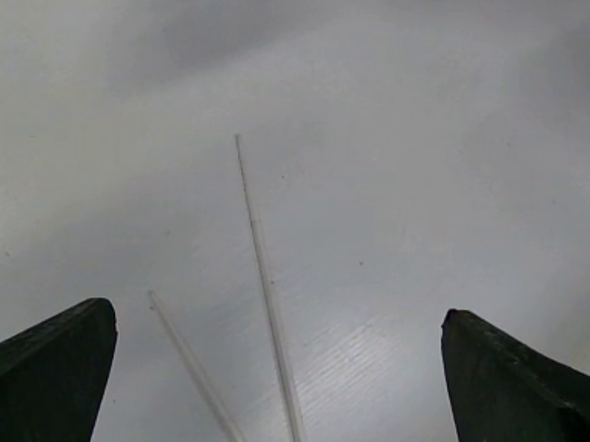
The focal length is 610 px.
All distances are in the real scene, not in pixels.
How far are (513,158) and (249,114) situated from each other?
0.219m

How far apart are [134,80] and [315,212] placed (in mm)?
129

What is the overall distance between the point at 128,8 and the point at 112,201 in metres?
0.106

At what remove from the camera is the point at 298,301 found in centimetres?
35.7

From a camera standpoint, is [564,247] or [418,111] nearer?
[418,111]

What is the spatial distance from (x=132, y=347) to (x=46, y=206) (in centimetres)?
8.3

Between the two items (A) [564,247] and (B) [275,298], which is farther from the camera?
(A) [564,247]

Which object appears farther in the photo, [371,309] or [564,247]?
[564,247]

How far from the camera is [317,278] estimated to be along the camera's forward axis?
14.36 inches

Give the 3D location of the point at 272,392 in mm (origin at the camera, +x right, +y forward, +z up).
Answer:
(-13, 342, -98)

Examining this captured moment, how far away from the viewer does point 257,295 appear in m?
0.345

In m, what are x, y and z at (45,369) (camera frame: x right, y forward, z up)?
(-0.046, 0.111, -0.028)

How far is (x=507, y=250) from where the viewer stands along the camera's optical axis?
0.445 meters

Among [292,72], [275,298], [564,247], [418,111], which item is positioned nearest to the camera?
[275,298]

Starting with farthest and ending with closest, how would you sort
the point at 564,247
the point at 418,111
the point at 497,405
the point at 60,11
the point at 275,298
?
the point at 564,247, the point at 418,111, the point at 275,298, the point at 60,11, the point at 497,405

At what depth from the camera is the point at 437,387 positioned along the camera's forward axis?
399 mm

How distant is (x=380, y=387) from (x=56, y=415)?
0.289m

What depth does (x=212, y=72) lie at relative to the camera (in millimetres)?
348

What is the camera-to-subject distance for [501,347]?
4.37 inches

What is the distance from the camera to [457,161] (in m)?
0.430

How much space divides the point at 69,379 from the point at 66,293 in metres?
0.187

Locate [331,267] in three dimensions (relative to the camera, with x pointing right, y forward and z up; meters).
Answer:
(0.022, 0.371, -0.029)

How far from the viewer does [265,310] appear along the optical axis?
0.346 meters
